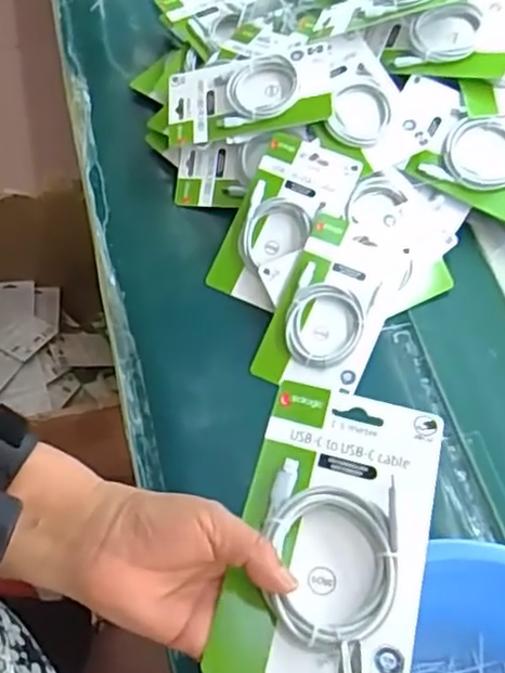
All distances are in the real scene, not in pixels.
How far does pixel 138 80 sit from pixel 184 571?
0.728 meters

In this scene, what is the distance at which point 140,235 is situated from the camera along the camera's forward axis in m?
0.806

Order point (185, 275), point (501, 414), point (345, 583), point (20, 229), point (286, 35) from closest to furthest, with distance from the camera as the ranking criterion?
point (345, 583)
point (501, 414)
point (185, 275)
point (286, 35)
point (20, 229)

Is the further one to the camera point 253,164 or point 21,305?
point 21,305

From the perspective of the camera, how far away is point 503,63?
785 millimetres

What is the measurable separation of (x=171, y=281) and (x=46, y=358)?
70.8 cm

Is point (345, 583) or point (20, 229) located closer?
point (345, 583)

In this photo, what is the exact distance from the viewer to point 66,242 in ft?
4.640

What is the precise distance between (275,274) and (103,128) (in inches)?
12.70

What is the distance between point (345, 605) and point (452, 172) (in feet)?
1.798

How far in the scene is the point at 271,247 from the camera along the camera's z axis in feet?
2.508

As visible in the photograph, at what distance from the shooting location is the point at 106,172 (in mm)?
856

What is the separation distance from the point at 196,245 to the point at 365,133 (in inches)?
8.54

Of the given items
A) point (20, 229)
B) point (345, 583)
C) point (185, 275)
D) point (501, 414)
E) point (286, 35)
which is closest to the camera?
point (345, 583)

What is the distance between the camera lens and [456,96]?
0.798 meters

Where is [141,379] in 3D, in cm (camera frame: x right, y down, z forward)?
(-11.0, 4.3, 70.6)

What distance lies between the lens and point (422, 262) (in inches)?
30.06

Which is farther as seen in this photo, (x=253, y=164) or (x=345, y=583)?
(x=253, y=164)

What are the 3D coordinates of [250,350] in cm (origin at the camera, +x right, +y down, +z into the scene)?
(-0.2, 1.4, 72.6)

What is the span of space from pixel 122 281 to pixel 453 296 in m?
0.351

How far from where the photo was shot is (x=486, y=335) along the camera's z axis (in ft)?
2.459

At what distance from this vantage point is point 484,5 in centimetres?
84.5

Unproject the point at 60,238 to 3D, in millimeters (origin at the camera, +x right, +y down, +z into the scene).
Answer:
(-381, -193, 1406)
